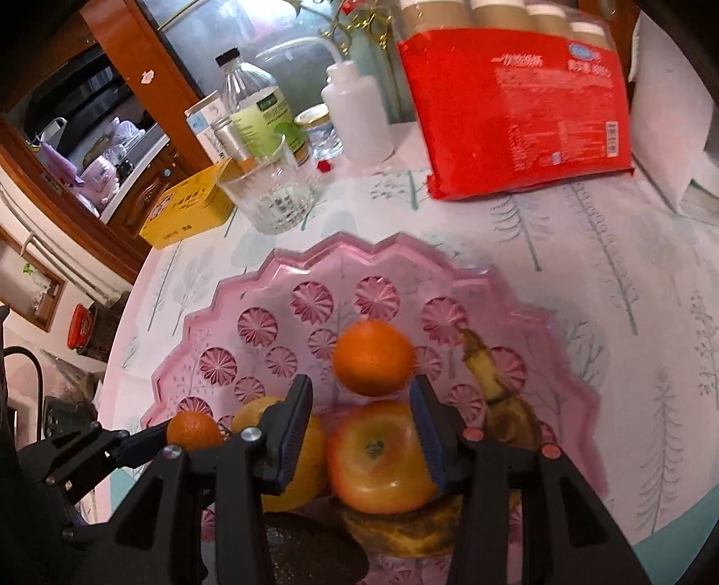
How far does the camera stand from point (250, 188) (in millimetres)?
230

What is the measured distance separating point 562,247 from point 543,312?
5.24 inches

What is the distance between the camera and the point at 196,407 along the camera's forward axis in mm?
166

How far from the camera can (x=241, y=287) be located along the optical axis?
17.5 centimetres

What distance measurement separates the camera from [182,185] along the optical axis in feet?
1.148

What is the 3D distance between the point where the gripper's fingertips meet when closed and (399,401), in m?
0.023

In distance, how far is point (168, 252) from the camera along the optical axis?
353 millimetres

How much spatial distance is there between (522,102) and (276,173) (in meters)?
0.231

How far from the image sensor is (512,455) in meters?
0.068

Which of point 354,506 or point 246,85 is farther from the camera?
point 246,85

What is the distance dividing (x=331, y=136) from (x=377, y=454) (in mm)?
343

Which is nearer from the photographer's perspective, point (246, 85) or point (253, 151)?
point (246, 85)

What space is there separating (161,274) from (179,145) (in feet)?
0.948

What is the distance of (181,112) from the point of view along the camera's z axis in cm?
30.5

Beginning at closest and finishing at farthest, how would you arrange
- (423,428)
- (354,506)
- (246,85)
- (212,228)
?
(423,428)
(354,506)
(246,85)
(212,228)

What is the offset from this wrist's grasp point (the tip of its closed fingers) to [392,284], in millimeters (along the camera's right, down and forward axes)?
(17, -51, 30)

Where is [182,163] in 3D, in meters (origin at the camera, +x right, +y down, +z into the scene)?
(-0.951, -0.777, 1.083)

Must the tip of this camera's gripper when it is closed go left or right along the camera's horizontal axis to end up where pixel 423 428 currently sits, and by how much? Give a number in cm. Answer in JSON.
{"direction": "right", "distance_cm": 2.2}

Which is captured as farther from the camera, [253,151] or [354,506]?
[253,151]

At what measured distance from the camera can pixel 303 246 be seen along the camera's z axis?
26.4 cm

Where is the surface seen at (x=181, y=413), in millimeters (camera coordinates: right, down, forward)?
(-97, 57, 119)

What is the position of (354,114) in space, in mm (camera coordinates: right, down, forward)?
(-6, -209, 240)

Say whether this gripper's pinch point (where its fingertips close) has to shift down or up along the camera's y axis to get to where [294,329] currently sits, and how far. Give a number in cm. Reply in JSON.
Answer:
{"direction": "up", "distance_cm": 2.3}

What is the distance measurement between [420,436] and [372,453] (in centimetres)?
3.1

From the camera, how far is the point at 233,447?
7.0cm

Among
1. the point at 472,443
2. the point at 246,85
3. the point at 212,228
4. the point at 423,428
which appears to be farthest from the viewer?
the point at 212,228

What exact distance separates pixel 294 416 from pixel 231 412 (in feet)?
0.388
